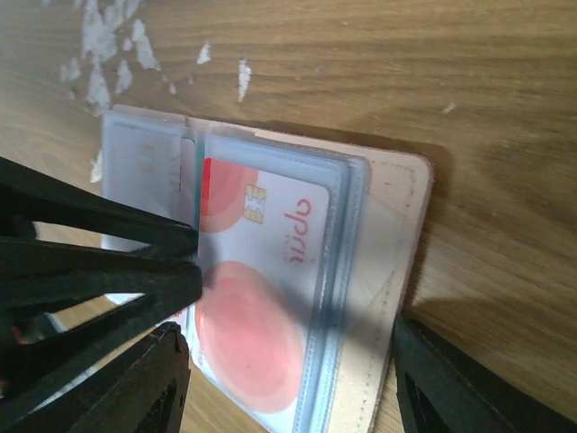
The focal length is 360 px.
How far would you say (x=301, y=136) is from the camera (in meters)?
0.109

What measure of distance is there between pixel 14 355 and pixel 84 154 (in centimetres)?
14.5

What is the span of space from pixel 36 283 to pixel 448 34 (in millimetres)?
118

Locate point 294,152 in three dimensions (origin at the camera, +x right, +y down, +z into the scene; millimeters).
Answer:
(2, -18, 102)

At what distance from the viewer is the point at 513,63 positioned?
0.074m

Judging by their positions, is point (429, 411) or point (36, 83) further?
point (36, 83)

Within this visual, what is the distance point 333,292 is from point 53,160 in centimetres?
25.0

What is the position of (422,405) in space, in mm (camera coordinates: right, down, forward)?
(32, 46, 85)

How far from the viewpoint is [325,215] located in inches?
3.80

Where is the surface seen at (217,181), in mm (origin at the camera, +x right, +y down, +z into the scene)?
(-24, -12, 123)

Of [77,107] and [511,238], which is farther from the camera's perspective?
[77,107]

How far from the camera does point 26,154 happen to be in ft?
0.974

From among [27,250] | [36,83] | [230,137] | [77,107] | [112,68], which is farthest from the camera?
[36,83]

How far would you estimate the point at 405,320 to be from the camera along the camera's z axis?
91mm

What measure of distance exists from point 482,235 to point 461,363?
30 millimetres

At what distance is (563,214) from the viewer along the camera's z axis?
0.234 feet

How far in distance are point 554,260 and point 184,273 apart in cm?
10.1

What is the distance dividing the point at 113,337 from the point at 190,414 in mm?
84

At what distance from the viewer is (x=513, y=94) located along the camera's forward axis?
0.074m

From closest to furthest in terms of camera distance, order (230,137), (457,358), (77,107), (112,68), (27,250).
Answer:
(457,358) < (27,250) < (230,137) < (112,68) < (77,107)

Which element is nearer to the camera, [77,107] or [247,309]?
[247,309]

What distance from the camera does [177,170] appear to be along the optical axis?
140 mm

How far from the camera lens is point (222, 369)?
13.5cm
